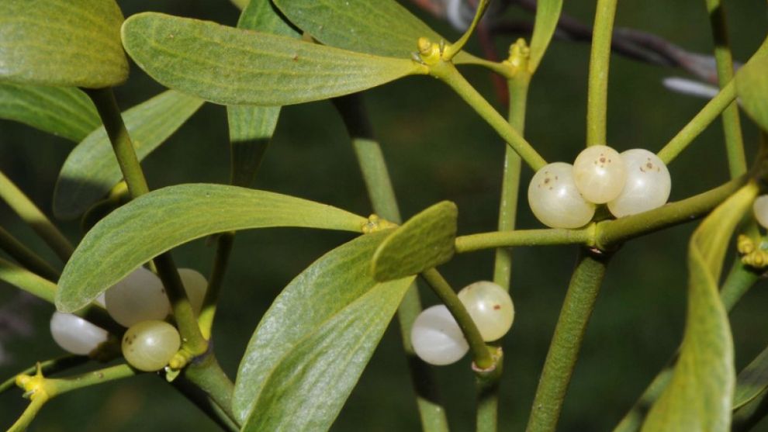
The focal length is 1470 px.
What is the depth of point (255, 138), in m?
0.213
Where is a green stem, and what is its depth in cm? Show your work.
Location: (137, 191)
Endpoints: (100, 88), (198, 354)
Apparent size = √((198 - 100)² + (354 - 88)²) = 283 px
Physical size ≈ 3.5 cm
Distance from the camera = focal length × physical size / apparent size = 1470 × 3.5 / 283 = 18.2 cm
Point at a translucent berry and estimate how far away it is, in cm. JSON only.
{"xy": [558, 198], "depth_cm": 18.0}
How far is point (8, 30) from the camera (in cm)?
15.8
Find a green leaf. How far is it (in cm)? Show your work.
Location: (179, 228)
Endpoints: (67, 263), (365, 219)
Apparent size = √((365 - 67)² + (263 - 219)²) = 301 px
Physical size ≈ 3.6 cm
Distance from the camera = focal length × physical size / apparent size = 1470 × 3.6 / 301 = 17.6 cm
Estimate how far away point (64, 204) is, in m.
0.226
